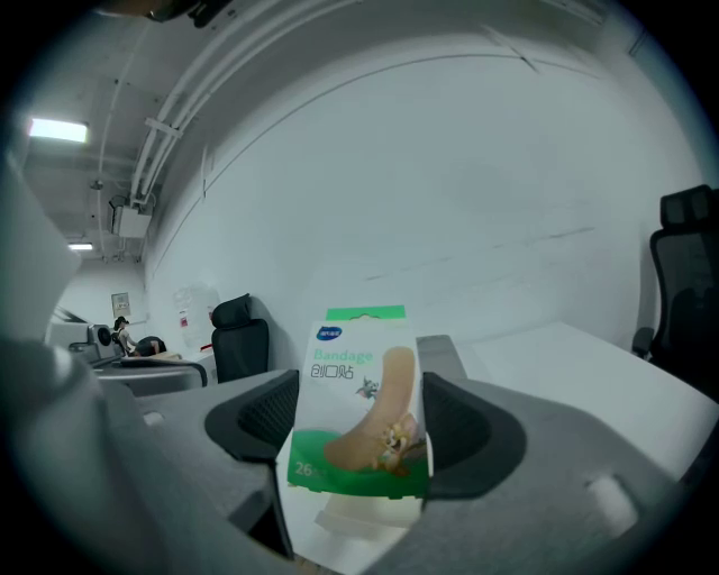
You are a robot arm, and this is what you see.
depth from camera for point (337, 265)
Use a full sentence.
The distance from the camera to point (337, 265) comes out to 68.5 cm.

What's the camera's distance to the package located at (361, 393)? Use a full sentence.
The camera sees the package located at (361, 393) at a depth of 8.0 cm.

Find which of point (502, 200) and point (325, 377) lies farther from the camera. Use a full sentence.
Measured from the camera, the farther of point (502, 200) and point (325, 377) is point (502, 200).

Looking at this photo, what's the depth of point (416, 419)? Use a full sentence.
The camera sees point (416, 419) at a depth of 7.2 cm.

